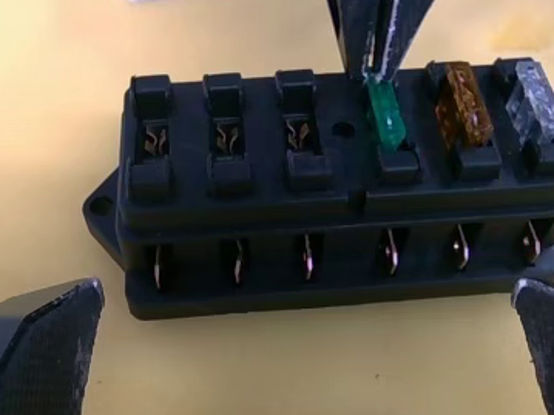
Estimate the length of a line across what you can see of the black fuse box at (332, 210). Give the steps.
Real size ≈ 5.4 cm
Opposite edges: (327, 74), (337, 304)
Size in pixels = √((337 − 327)² + (304 − 74)²) = 230 px
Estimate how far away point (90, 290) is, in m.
0.100
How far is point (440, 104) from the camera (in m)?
0.138
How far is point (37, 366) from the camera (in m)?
0.075
